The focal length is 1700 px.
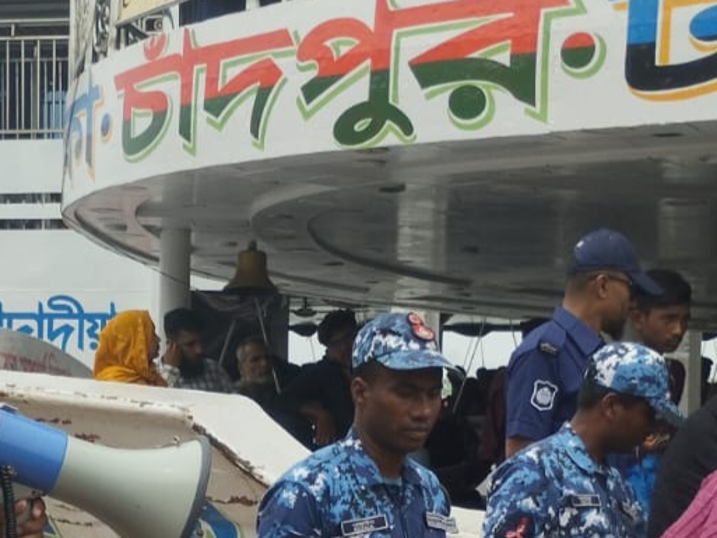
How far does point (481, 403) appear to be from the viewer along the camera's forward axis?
45.2 ft

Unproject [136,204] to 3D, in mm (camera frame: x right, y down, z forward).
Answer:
(-1331, -387, 10146)

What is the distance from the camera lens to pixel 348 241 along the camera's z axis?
491 inches

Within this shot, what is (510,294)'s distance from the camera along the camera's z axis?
18.9 metres

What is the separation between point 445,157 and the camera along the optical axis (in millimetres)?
7428

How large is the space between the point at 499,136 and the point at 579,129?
0.33m

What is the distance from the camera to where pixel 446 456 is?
10216 mm

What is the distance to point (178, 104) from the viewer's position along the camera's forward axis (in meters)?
8.06

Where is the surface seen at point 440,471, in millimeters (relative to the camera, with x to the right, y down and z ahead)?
(441, 1113, 9488)

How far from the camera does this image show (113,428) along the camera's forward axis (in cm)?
574

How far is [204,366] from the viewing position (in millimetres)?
8565

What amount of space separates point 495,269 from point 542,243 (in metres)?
2.47

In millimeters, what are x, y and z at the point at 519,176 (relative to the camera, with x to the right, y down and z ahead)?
(762, -445, 8432)

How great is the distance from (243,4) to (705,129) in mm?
2658

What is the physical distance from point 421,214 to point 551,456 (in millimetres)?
6633

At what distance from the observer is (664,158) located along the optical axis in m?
7.46
